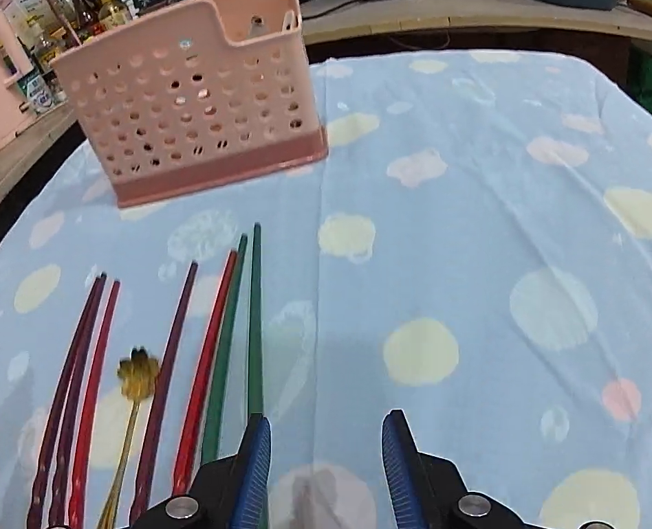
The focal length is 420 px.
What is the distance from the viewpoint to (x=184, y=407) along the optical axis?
0.19 m

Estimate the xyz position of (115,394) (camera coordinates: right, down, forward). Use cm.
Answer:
(-11.3, 6.6, 20.1)

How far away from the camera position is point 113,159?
30.8 centimetres

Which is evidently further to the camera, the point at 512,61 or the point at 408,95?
the point at 512,61

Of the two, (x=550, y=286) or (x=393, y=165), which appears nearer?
(x=550, y=286)

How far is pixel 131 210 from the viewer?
0.33 meters

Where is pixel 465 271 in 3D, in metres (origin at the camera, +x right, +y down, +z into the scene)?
(0.071, 0.002, 0.209)

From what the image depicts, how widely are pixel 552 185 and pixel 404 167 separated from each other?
0.331ft

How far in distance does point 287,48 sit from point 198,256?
151 mm

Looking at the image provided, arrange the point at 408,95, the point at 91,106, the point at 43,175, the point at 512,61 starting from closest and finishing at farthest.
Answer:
the point at 91,106 → the point at 408,95 → the point at 512,61 → the point at 43,175

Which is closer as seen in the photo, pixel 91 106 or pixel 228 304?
pixel 228 304

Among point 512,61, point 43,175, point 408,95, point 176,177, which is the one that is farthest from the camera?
point 43,175

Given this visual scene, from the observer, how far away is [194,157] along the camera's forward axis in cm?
30.7

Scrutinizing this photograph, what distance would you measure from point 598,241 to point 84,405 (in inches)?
11.84

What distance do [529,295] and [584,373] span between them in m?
0.05

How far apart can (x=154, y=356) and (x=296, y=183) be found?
152 millimetres

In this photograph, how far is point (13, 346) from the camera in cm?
24.7

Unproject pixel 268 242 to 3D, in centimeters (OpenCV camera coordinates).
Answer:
(-3.4, -1.3, 25.6)

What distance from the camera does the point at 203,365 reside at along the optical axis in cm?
19.8

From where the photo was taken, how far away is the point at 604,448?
0.13m

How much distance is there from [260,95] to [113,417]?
0.23 metres

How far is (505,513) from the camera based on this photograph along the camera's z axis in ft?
0.22

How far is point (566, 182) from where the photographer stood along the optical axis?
24.6 centimetres
